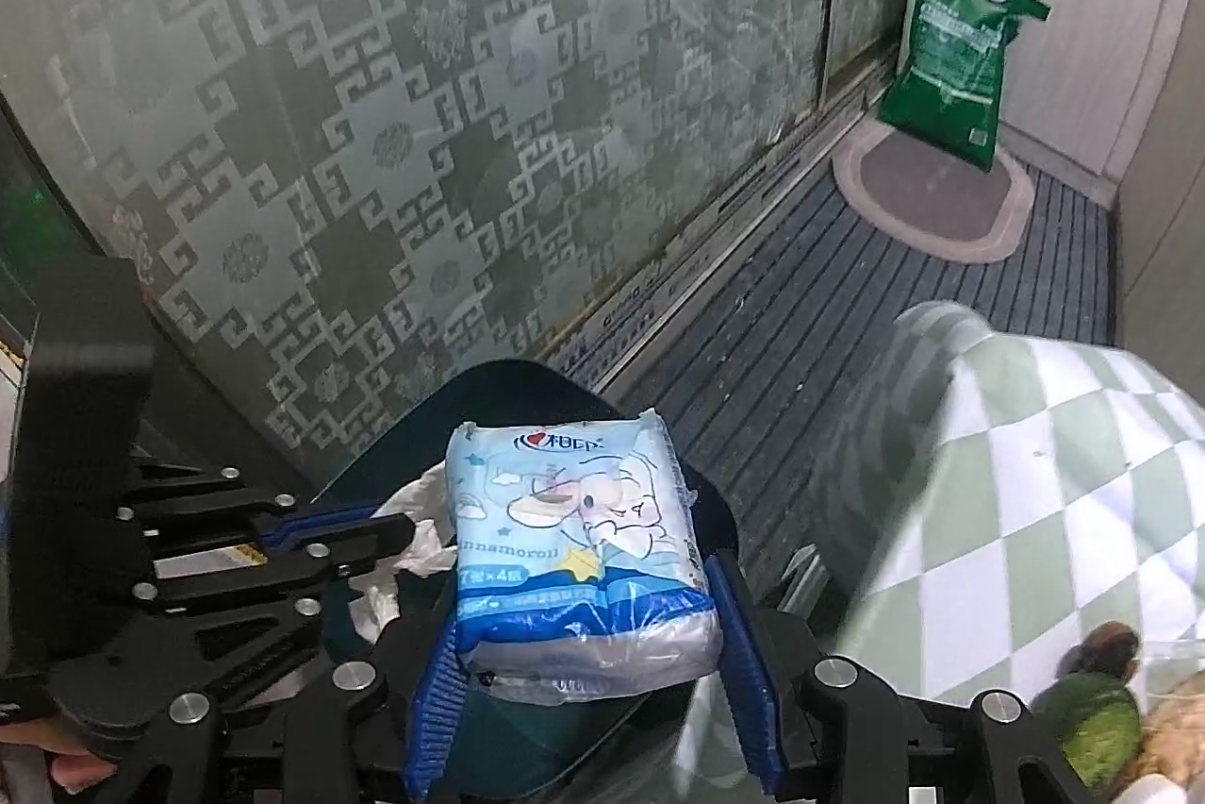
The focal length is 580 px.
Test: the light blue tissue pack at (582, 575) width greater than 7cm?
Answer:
nope
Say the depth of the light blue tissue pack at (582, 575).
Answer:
Roughly 4.1in.
